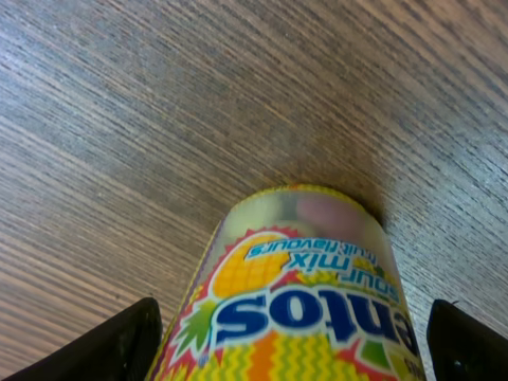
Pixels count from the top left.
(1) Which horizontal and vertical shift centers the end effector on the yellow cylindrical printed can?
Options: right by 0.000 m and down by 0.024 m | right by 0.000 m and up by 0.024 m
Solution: right by 0.000 m and up by 0.024 m
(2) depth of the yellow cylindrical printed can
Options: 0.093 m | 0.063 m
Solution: 0.063 m
